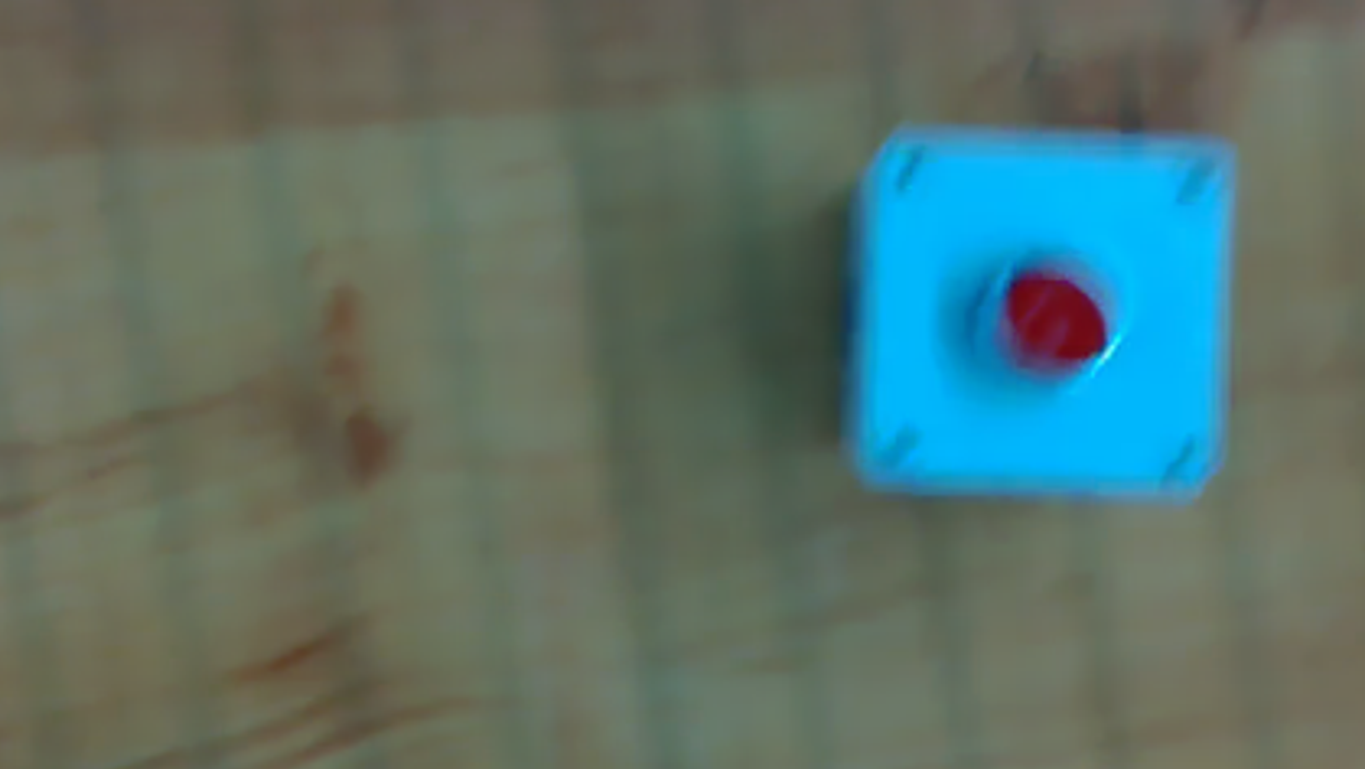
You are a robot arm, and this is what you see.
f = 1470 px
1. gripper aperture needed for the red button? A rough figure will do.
2 cm
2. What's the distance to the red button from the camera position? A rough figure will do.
30 cm
